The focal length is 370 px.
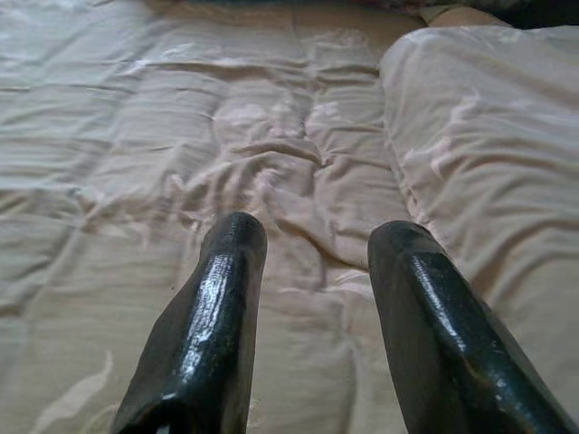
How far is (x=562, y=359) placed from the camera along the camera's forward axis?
22.1 cm

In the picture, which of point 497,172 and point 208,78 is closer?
point 497,172

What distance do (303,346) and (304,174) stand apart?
0.234m

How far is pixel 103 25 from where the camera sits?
2.355ft

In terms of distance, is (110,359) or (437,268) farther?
(110,359)

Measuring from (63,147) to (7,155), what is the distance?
0.063 meters

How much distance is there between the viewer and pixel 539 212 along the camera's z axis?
10.97 inches

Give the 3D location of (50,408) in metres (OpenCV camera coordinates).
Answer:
(-0.180, 0.145, 0.273)

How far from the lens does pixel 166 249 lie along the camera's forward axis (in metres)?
0.378

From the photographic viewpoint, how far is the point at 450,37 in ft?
1.714

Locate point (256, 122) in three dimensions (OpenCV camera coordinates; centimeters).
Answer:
(-5.0, -14.2, 55.2)

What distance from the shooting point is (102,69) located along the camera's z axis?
61.2cm

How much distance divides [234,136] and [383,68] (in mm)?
279

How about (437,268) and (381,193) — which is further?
(381,193)

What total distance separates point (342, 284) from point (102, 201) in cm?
28.4

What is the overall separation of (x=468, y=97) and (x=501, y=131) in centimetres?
7.7

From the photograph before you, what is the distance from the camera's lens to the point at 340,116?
1.906 feet

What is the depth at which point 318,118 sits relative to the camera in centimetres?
57.6

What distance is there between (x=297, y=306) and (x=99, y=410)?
176 millimetres

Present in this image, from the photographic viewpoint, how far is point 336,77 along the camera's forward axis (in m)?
0.650

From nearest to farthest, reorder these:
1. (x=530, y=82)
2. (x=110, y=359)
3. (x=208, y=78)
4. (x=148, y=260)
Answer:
(x=110, y=359) → (x=148, y=260) → (x=530, y=82) → (x=208, y=78)

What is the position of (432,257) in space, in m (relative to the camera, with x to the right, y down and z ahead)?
(0.030, 0.009, 0.075)

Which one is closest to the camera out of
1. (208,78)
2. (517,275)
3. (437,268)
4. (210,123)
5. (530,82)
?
(437,268)
